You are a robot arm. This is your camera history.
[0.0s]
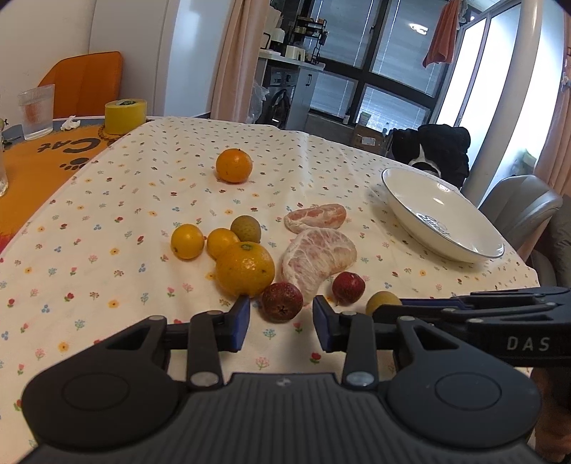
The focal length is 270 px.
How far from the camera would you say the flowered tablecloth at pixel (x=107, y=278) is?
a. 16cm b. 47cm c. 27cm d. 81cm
a

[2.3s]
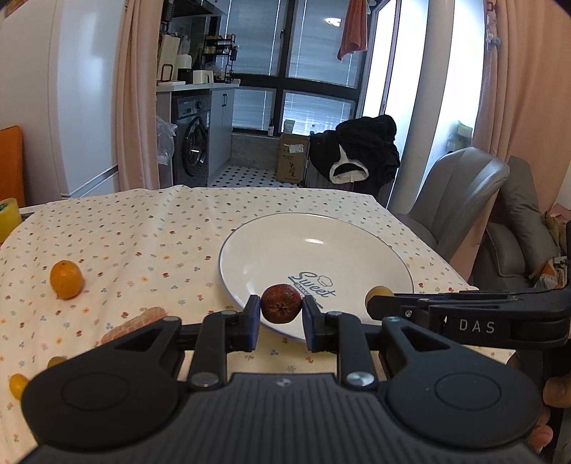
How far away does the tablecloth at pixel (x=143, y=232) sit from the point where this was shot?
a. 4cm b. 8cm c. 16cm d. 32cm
d

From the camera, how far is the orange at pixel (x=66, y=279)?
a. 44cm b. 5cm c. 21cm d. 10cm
c

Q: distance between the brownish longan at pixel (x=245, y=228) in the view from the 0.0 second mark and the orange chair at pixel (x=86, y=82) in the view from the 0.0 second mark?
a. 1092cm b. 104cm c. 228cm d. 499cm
b

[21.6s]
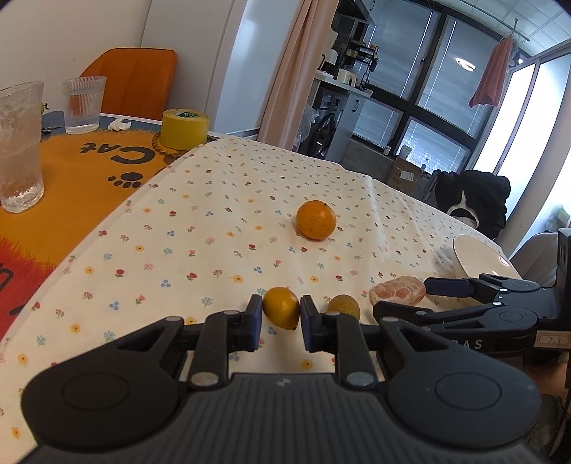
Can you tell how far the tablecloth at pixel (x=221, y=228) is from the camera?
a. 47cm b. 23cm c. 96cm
b

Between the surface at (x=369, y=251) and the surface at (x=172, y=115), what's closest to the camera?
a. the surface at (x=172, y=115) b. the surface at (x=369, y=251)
b

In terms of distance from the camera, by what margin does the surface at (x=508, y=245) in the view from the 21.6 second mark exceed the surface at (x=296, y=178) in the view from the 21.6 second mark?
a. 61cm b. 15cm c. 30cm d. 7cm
a

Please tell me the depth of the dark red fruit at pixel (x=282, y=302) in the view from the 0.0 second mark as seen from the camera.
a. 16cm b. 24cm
a

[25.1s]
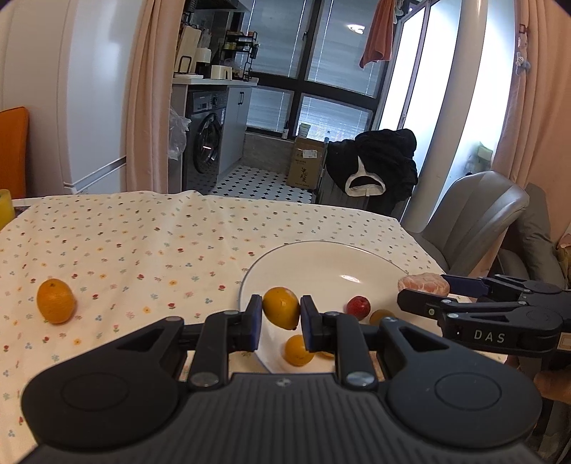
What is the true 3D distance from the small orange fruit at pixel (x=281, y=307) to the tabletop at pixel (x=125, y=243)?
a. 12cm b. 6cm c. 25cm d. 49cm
c

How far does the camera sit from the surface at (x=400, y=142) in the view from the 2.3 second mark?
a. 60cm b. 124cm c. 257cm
b

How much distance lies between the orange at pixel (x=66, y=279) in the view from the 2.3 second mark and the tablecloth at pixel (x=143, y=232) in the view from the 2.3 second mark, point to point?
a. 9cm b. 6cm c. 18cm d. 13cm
d

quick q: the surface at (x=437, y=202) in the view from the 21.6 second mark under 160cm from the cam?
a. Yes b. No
a

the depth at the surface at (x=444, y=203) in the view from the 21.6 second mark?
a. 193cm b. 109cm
b

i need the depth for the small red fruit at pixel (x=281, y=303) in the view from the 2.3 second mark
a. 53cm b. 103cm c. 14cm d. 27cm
c

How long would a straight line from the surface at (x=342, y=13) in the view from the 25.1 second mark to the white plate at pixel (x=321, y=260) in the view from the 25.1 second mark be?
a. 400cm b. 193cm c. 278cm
c

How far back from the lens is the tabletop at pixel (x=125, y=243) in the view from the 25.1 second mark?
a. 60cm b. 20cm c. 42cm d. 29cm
d

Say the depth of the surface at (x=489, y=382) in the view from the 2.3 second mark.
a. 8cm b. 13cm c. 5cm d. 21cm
c

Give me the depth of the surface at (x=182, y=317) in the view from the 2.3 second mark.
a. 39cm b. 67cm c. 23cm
c

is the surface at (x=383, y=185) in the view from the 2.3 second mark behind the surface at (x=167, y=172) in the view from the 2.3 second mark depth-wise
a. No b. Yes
a

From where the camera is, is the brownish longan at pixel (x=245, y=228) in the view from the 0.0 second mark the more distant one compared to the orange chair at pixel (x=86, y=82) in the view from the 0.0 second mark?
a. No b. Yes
a

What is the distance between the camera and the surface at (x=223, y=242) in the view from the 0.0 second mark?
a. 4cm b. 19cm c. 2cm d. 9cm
b

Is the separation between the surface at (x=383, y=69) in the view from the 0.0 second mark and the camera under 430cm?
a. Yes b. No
a

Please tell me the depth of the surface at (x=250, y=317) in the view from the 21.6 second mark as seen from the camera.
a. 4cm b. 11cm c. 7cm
b

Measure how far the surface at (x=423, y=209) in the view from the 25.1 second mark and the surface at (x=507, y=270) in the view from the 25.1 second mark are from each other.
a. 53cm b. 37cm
a

